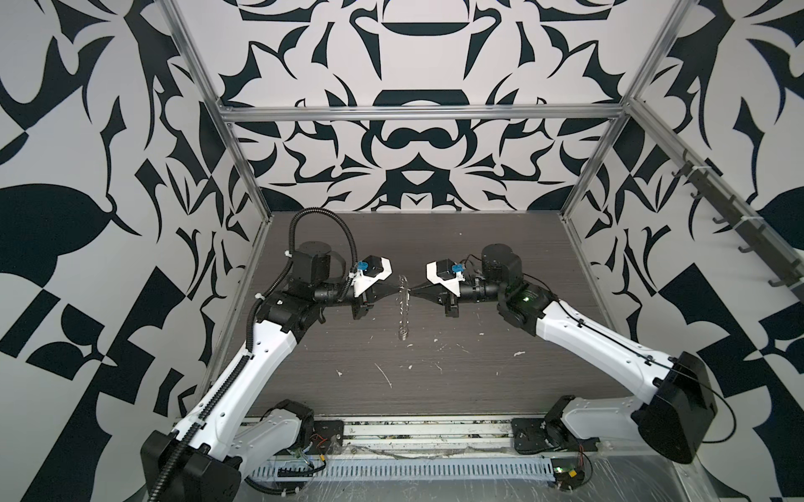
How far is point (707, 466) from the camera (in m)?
0.717
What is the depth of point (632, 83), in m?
0.890
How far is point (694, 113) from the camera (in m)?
0.735
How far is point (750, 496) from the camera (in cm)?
62.9
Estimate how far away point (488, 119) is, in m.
0.982
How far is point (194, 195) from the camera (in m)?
0.861
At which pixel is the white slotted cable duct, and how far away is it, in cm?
(359, 469), 71.6 cm
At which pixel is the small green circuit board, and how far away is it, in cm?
(568, 476), 71.5 cm
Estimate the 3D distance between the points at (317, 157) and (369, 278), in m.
0.665
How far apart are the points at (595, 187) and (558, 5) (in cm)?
59.0
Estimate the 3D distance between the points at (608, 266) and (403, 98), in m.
0.840
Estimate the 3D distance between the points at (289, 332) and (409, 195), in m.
0.813
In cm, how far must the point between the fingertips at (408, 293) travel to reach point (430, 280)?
10.2
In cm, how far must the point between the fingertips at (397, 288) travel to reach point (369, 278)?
12.1
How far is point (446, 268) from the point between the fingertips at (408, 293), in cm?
14.3
